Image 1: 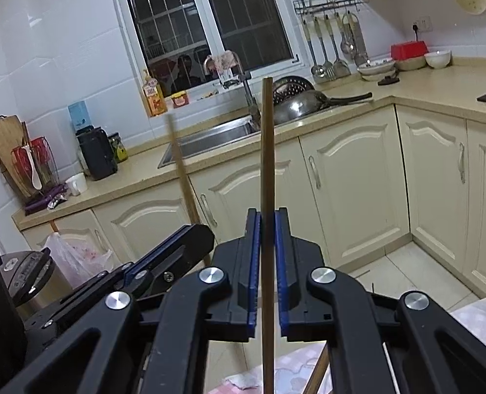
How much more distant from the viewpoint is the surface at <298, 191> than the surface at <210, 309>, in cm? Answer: 107.9 centimetres.
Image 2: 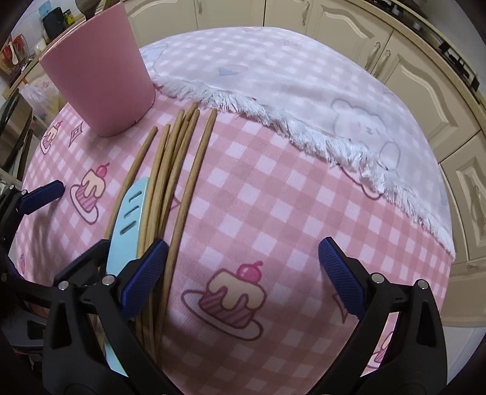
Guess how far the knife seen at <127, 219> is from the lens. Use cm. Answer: 10.5 centimetres.
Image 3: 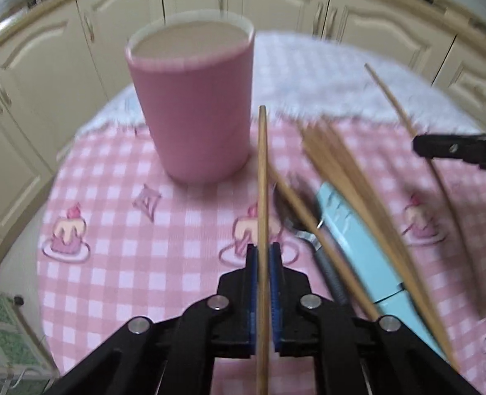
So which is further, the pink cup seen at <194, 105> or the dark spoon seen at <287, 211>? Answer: The dark spoon.
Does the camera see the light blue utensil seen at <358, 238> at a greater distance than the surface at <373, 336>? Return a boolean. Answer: True
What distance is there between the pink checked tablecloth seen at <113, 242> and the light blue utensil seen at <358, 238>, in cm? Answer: 18.2 centimetres.
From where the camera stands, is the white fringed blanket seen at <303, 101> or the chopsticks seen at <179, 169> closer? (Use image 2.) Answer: The chopsticks.
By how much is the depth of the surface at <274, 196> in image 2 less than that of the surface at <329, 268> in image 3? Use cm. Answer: 4.1 centimetres.
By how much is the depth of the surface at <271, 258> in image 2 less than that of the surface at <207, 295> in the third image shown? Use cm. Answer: 5.1 centimetres.
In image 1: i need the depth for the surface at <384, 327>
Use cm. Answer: 6.9 centimetres.
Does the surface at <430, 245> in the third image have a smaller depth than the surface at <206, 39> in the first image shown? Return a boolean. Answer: True
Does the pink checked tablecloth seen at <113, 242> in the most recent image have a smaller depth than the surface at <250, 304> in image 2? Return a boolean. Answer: False
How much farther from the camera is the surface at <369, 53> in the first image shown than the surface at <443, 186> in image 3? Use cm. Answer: 129.9 centimetres.
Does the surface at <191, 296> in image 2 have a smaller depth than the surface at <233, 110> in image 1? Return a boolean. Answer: True
